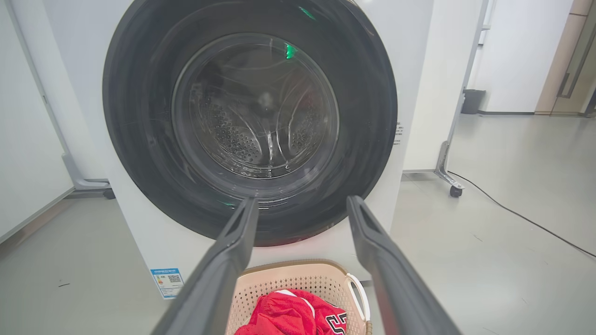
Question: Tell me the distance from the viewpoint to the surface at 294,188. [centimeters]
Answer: about 44.9cm

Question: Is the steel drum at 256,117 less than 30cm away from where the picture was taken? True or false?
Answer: false

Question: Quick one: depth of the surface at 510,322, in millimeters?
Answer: about 508mm

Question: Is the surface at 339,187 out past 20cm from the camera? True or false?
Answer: true

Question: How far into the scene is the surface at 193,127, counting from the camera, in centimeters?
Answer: about 40.9cm

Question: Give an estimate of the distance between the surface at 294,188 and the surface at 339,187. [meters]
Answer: about 0.089m

